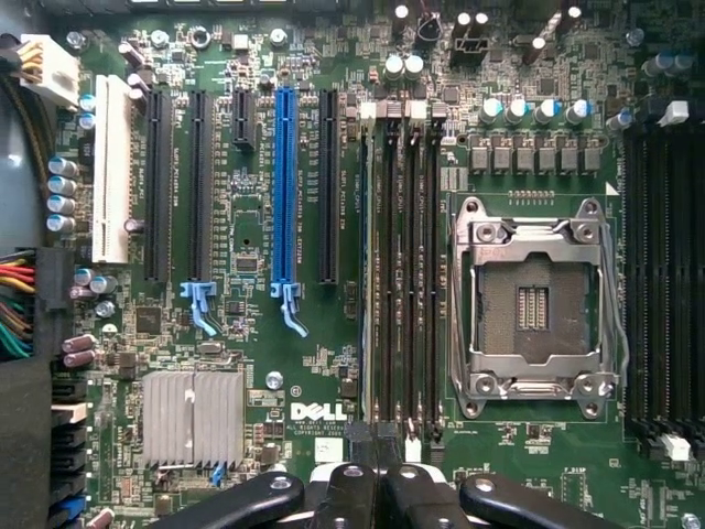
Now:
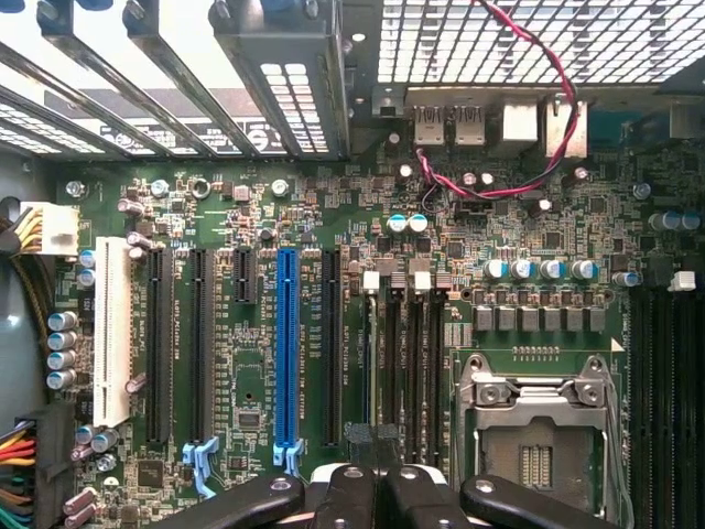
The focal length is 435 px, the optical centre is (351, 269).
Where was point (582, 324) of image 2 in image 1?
[576, 164]
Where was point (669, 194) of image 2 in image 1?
[662, 41]
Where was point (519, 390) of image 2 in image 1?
[515, 230]
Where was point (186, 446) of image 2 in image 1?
[184, 283]
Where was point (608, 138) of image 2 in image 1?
out of view
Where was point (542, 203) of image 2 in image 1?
[536, 41]
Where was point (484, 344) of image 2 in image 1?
[480, 188]
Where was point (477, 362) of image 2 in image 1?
[473, 205]
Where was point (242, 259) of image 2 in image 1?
[241, 99]
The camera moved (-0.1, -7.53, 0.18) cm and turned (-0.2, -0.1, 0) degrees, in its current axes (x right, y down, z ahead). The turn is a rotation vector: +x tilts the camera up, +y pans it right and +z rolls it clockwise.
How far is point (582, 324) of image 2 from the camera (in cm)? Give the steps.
In image 1: (576, 164)
Lens distortion: small
Corrected for the turn = (576, 164) rotated by (0.2, 0.1, 0) degrees = (577, 162)
Shift in y = 162 - 324 = -162 px
Pixels from centre = 162 - 269 = -107 px
Depth = (focal length * move down - pixels from centre * move ahead) / shift = (435 * (-7.53) - (-107) * 0.18) / (-162) = (-3275.55 - (-19.26)) / (-162) = -3256.29 / (-162) = 20.1 cm
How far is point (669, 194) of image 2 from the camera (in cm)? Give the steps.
In image 1: (662, 41)
Lens distortion: small
Corrected for the turn = (662, 41) rotated by (0.2, 0.1, 0) degrees = (664, 39)
Shift in y = 39 - 194 = -155 px
Pixels from centre = 39 - 269 = -230 px
Depth = (focal length * move down - pixels from centre * move ahead) / shift = (435 * (-7.53) - (-230) * 0.18) / (-155) = (-3275.55 - (-41.4)) / (-155) = -3234.15 / (-155) = 20.9 cm
